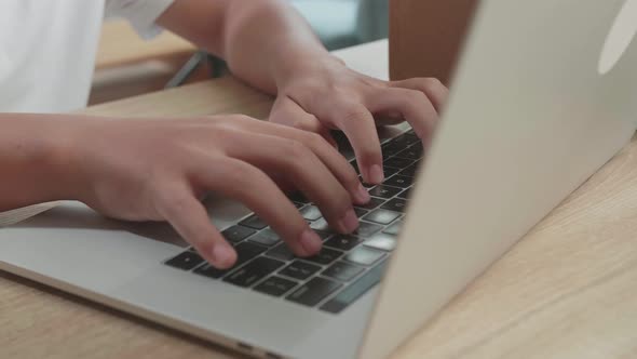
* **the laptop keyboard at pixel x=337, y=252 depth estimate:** 63.6 centimeters
